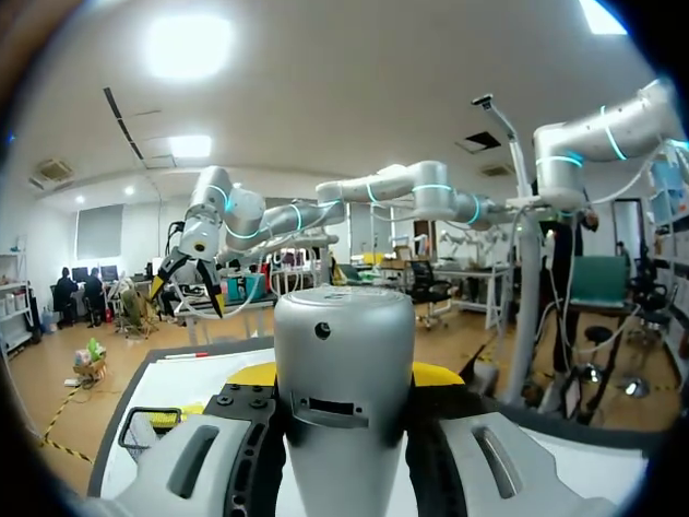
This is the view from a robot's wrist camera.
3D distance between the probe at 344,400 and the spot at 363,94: 8.3 ft
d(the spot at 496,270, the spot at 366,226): 10.4 ft
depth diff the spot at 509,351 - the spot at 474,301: -5.0 ft
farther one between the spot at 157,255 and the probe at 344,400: the spot at 157,255
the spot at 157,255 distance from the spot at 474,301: 19.6 ft
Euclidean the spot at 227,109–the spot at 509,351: 12.8 ft
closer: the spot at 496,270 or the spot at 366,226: the spot at 496,270
